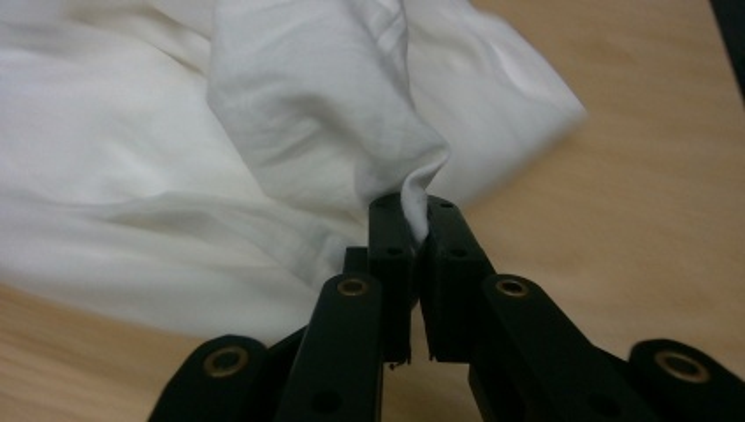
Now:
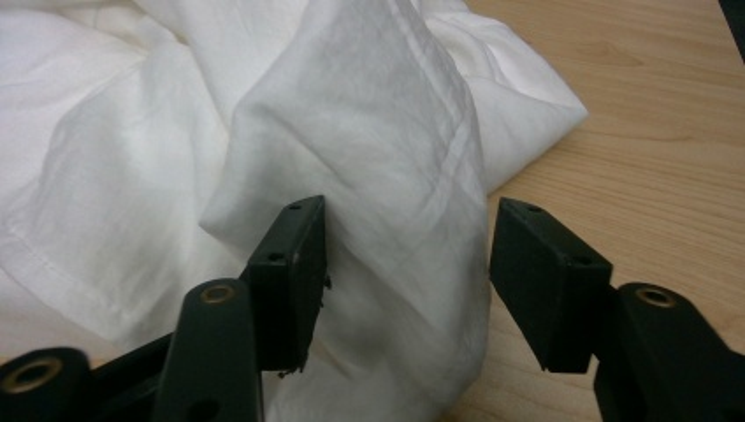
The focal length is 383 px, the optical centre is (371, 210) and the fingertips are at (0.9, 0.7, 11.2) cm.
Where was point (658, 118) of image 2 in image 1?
[651, 116]
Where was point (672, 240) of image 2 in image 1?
[660, 230]
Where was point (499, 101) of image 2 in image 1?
[503, 100]
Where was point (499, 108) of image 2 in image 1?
[503, 107]
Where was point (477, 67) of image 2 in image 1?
[483, 69]
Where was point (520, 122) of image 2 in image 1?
[523, 121]
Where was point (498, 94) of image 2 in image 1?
[501, 93]
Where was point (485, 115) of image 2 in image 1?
[490, 114]
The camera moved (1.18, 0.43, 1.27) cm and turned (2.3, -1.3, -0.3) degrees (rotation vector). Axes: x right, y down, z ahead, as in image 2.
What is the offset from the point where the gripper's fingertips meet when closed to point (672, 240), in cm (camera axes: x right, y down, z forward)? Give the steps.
Same point in image 1: (660, 230)
Lens distortion: small
With the camera's turn undone = (660, 230) rotated by (-2.3, 1.3, 0.3) degrees = (675, 248)
Parallax in y = 248 - 240 = 8 px, too small to triangulate
Depth by eye ~ 16.0 cm
Right of the camera = (x - centre x) * depth / focal length = (672 - 371) * 16.0 / 383 = 12.6 cm
Down from the camera = (y - centre y) * depth / focal length = (240 - 210) * 16.0 / 383 = 1.3 cm
Offset = (right, down, depth) - fingertips = (12.6, 1.3, 16.0) - (0.9, 0.7, 11.2) = (11.7, 0.6, 4.8) cm
Between the fingers? no
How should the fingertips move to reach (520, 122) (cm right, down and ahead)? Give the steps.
Same point in image 1: (523, 121)
Lens distortion: small
With the camera's turn undone = (523, 121) rotated by (-2.3, 1.3, 0.3) degrees = (532, 137)
Parallax in y = 137 - 122 = 15 px
Pixels from centre = 137 - 210 = -73 px
Depth = (focal length * move down - pixels from centre * move ahead) / parallax = (383 * 0.43 - (-73) * 1.27) / 15 = (164.69 - (-92.71)) / 15 = 257.4 / 15 = 17.2 cm
Right of the camera = (x - centre x) * depth / focal length = (520 - 371) * 17.2 / 383 = 6.7 cm
Down from the camera = (y - centre y) * depth / focal length = (122 - 210) * 17.2 / 383 = -4.0 cm
Offset = (right, down, depth) - fingertips = (6.7, -4.0, 17.2) - (0.9, 0.7, 11.2) = (5.8, -4.7, 6.0) cm
Between the fingers? no
